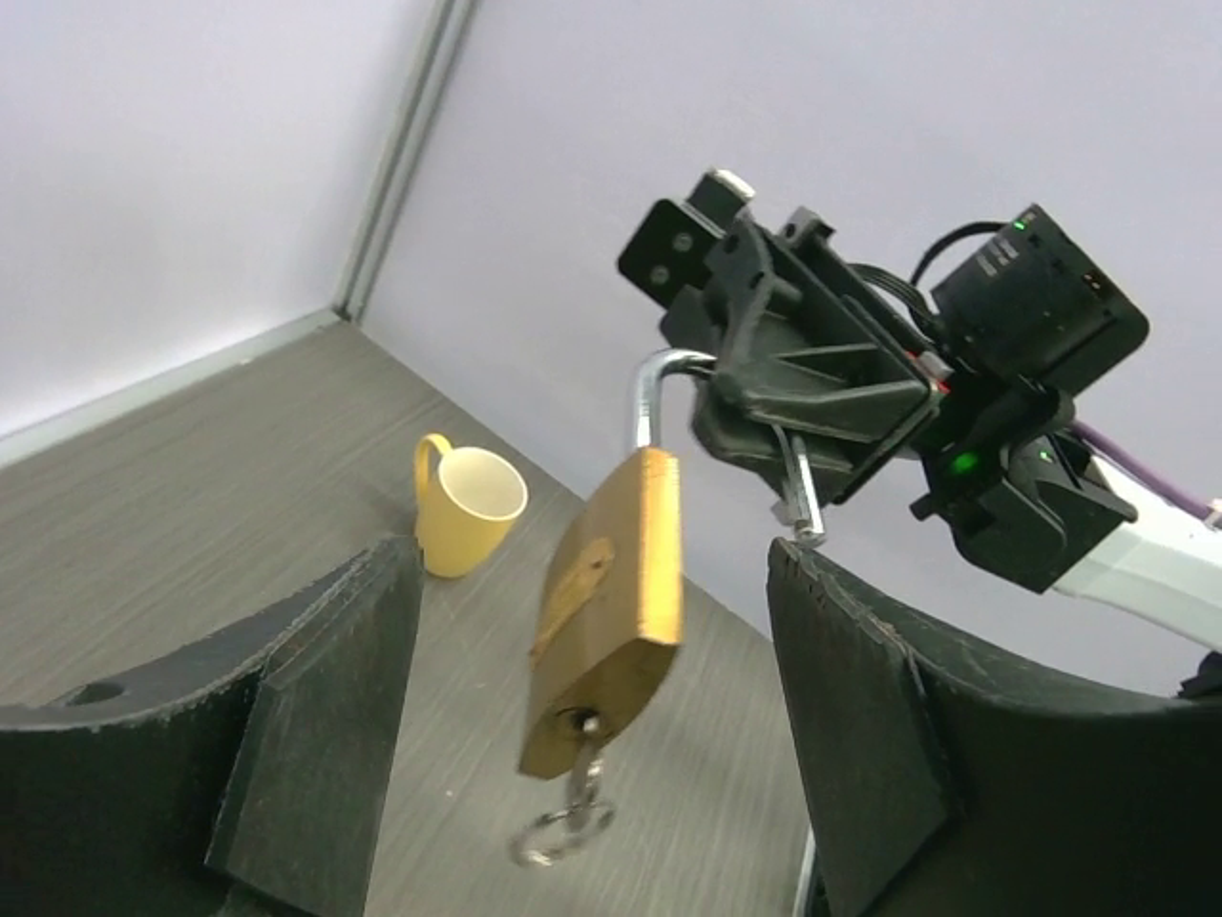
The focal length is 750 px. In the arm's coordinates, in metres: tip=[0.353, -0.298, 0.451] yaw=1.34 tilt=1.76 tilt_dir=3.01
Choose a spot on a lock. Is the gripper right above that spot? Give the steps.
Lock: pixel (608, 635)
Spot straight below the gripper: (576, 582)
Gap right in the picture ≈ 0.005 m
Gap up in the picture ≈ -0.013 m
Picture right, in the arm's axes = (cos(yaw), sin(yaw)) = (cos(1.34), sin(1.34)) = (0.229, 0.973)
Picture up, in the arm's axes = (-sin(yaw), cos(yaw)) = (-0.973, 0.229)
Move = gap right × picture right + gap up × picture up = 0.005 × (0.229, 0.973) + (-0.013) × (-0.973, 0.229) = (0.014, 0.002) m
Goal = tip + move = (0.353, -0.298) + (0.014, 0.002) = (0.367, -0.296) m
Distance to move = √(0.014² + 0.002²) = 0.014 m
Lined up (within 0.02 m)? 0.014 < 0.02, so yes
